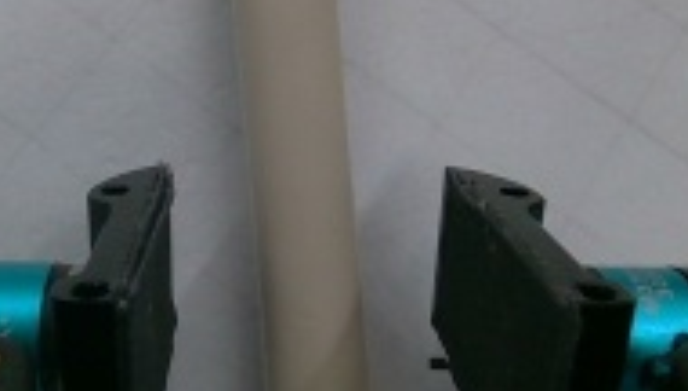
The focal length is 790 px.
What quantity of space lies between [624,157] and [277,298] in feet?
0.20

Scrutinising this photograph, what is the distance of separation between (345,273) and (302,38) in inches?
1.45

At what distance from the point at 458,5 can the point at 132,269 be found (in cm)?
8.1

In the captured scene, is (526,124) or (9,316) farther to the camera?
(526,124)

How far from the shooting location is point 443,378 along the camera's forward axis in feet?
0.38

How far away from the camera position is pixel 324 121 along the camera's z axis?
116 millimetres

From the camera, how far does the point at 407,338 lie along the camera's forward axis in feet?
0.38

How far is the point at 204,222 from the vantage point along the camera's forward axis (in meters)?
0.11

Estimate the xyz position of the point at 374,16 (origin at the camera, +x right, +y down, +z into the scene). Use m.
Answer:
(0.005, -0.029, 0.128)

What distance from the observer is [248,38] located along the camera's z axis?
11.8 cm

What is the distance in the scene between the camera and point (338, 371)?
0.313 ft

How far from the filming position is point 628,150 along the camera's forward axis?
0.13 metres

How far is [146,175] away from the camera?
0.09m

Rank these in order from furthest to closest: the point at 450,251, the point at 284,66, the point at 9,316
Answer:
1. the point at 284,66
2. the point at 450,251
3. the point at 9,316

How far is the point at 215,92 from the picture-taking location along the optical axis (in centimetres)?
11.9

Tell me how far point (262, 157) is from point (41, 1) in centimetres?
4.3

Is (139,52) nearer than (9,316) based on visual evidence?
No

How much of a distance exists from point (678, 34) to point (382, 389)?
0.08m

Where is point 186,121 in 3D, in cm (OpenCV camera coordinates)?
(-2.4, -1.1, 11.7)

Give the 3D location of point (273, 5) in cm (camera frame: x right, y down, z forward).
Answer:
(-1.1, -2.9, 11.8)

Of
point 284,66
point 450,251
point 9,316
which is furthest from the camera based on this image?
point 284,66

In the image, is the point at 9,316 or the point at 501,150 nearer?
the point at 9,316
